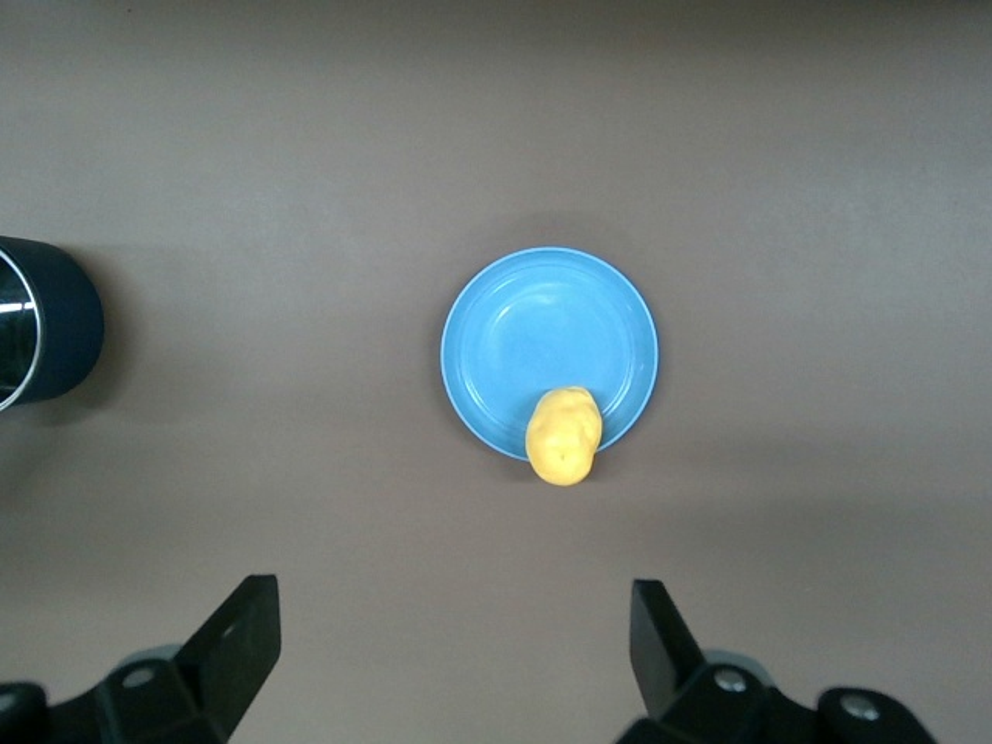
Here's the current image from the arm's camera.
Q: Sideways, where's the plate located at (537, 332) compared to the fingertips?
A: Right 50 millimetres.
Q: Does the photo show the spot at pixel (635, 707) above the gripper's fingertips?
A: No.
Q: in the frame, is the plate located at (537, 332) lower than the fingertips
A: No.
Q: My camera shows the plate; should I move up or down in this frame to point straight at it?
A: Up.
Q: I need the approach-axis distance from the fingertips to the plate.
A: 416 millimetres.
